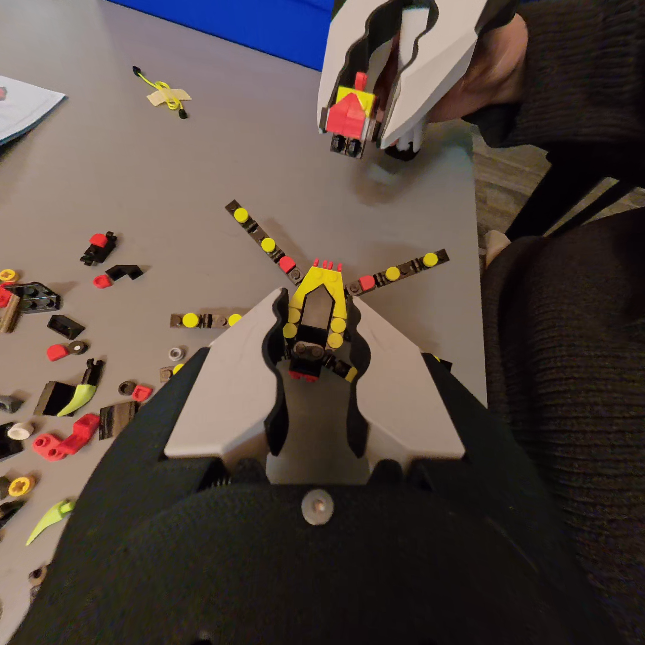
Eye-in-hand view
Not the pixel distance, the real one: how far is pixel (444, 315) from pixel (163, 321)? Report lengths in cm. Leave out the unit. 19.8
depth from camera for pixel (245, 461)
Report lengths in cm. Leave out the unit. 6.1
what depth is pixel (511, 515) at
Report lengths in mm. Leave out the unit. 53
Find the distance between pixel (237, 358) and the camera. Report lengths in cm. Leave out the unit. 9.0
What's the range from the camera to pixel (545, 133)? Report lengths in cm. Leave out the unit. 23.5
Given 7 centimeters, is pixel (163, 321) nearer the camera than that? no
